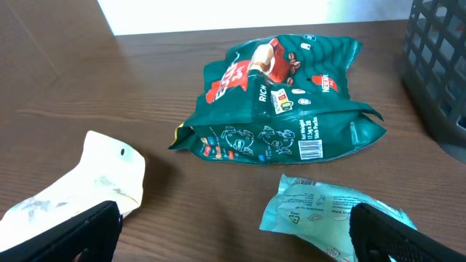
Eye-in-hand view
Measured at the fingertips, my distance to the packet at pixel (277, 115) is 0.151 metres.
